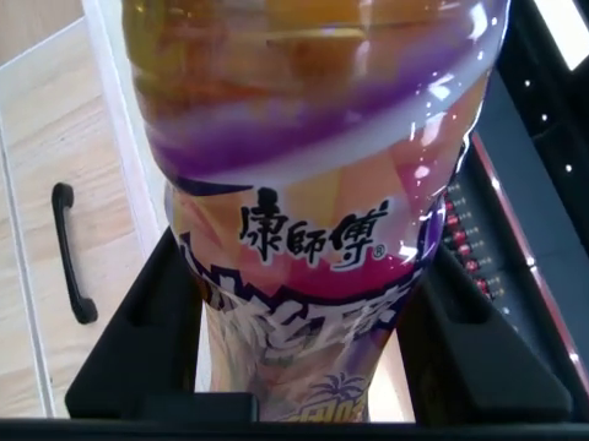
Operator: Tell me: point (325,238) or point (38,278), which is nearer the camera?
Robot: Between point (325,238) and point (38,278), the one closer to the camera is point (325,238).
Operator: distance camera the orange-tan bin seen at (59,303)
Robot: No orange-tan bin in view, so I can't say.
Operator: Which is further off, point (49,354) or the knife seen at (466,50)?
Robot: No knife in view, so I can't say.
